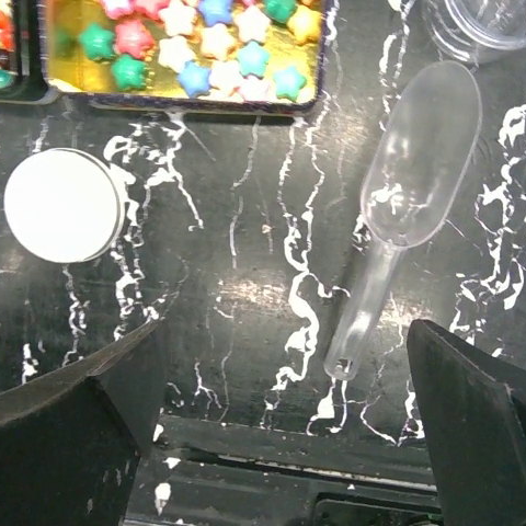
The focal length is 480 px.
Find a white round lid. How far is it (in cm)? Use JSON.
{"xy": [64, 208], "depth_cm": 34.5}
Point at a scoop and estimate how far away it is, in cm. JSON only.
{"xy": [415, 174], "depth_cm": 34.9}
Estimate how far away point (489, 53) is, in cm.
33.4
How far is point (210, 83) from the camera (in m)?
0.32
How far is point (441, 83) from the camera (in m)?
0.34
